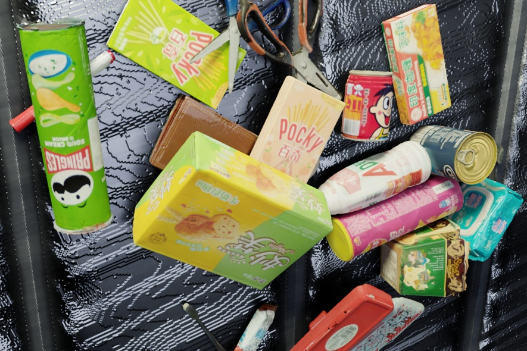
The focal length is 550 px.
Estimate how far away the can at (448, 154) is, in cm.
82.3
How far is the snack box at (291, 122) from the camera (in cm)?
72.8
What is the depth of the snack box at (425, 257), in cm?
87.5
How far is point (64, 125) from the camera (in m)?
0.59
